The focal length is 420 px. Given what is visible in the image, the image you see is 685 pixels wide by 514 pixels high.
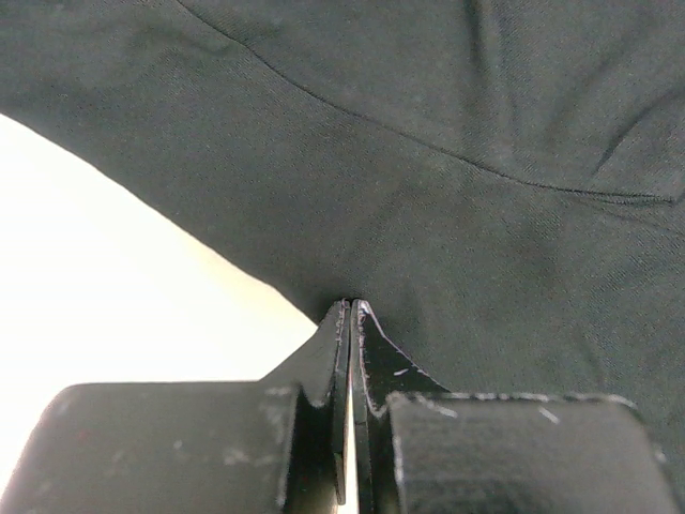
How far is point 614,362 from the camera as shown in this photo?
0.146 metres

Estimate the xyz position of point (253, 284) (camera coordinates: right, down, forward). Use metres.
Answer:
(-0.038, 0.011, 0.168)

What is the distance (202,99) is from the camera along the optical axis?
154mm

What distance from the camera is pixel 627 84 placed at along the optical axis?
0.424 feet

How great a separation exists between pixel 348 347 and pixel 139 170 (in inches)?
4.62

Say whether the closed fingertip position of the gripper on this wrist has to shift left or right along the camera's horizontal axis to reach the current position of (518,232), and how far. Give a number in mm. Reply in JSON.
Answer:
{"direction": "right", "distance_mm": 58}

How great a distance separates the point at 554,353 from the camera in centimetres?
14.9

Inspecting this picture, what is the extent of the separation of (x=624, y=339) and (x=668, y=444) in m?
0.044

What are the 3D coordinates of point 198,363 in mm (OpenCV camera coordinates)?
(-65, 46, 180)

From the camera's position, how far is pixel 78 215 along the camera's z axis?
0.174 metres

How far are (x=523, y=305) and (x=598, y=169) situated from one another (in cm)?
5.1

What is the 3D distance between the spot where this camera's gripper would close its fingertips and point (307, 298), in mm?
21

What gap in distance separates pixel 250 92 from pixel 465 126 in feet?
0.253

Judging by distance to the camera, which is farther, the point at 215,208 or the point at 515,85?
the point at 215,208

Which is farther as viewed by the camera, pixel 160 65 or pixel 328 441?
pixel 160 65

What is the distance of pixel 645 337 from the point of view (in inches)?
5.59

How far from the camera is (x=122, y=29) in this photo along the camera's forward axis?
15.3 cm

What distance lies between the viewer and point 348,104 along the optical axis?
14.6cm

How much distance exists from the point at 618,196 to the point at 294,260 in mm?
111

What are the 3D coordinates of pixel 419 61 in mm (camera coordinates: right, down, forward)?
(24, -66, 139)

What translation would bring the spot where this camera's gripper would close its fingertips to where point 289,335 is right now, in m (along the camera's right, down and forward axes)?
(-0.025, 0.013, 0.021)

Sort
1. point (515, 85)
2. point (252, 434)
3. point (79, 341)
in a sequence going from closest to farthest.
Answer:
point (252, 434)
point (515, 85)
point (79, 341)

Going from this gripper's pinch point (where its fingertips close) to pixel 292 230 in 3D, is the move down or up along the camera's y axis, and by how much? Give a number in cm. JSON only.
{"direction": "up", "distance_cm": 2.9}

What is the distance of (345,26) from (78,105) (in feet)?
0.357

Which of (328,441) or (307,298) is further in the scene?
(307,298)

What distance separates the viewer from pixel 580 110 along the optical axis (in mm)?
134

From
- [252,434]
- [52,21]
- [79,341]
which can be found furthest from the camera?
[79,341]
